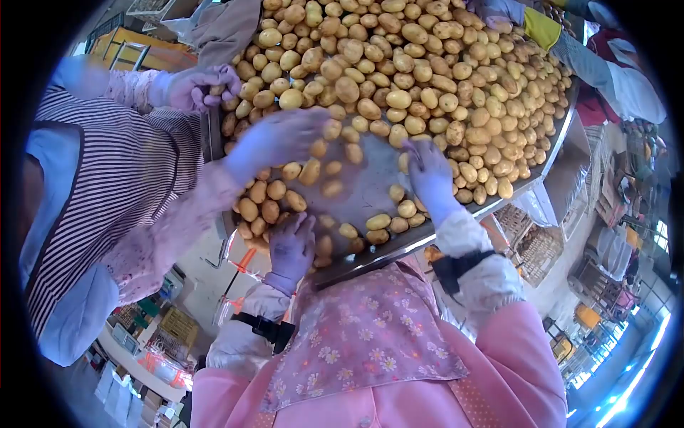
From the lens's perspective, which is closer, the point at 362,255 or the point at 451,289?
the point at 451,289

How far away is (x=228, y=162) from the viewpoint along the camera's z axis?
256mm

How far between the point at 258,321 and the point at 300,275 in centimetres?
12.8

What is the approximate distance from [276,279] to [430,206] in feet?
1.054

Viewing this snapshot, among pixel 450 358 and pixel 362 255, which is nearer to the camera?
pixel 450 358

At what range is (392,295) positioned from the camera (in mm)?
340

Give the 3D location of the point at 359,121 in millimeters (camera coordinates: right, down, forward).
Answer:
(15, -215, 413)

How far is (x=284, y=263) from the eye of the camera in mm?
413

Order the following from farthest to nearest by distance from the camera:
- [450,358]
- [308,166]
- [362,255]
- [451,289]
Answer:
[362,255] → [308,166] → [451,289] → [450,358]

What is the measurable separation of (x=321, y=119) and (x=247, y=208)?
0.266 m

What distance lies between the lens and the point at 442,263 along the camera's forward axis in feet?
1.152

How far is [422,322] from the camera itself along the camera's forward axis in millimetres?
279

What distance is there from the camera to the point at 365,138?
444 mm

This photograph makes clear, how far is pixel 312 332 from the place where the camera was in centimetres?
28.3

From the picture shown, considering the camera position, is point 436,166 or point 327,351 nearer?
point 327,351

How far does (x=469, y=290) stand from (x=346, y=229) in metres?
0.293

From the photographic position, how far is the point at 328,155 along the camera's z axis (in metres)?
0.464

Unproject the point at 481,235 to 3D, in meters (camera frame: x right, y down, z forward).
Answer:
(0.217, 0.015, 0.322)

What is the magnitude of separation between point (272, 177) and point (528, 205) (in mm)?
808

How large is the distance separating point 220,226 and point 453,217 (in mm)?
464

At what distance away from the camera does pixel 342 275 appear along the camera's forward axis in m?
0.504

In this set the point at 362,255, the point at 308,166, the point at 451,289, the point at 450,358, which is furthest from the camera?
the point at 362,255

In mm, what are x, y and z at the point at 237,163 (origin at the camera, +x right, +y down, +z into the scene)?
(-157, -87, 262)
